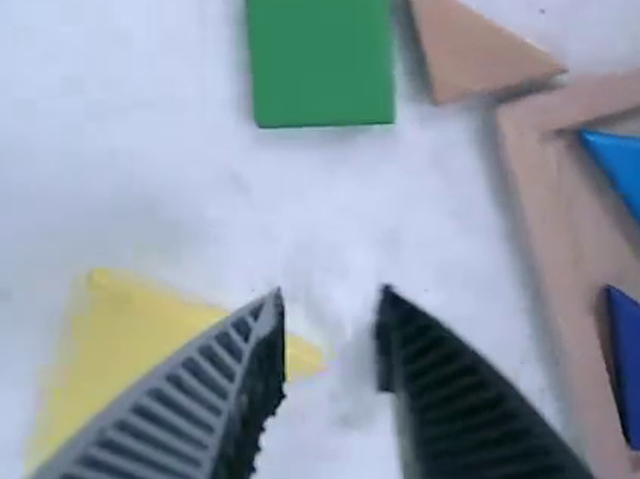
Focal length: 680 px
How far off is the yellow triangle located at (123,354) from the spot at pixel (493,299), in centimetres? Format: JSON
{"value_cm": 10.5}
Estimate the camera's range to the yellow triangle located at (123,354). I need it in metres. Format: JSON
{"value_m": 0.196}
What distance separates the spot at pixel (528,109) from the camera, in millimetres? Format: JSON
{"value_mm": 172}
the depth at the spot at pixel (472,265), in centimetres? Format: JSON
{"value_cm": 18.7}
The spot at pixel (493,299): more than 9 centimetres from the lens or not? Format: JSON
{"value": true}
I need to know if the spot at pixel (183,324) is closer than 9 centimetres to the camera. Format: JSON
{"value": false}
